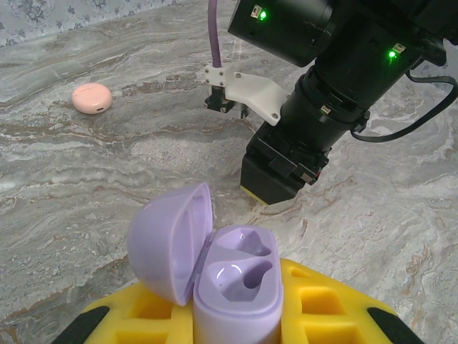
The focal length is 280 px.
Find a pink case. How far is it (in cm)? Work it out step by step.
Location: (92, 98)
Opposite edges: (71, 98), (112, 98)
Size in pixels = 112 - 71 = 41 px
True size ~ 5.0 cm
Distance = focal length * true size / size in pixels = 280 * 5.0 / 41 = 34.1 cm
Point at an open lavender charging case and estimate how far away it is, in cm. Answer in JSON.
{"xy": [236, 283], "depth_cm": 6.4}
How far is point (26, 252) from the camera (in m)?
0.25
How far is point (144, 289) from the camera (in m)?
0.07
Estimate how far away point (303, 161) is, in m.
0.22
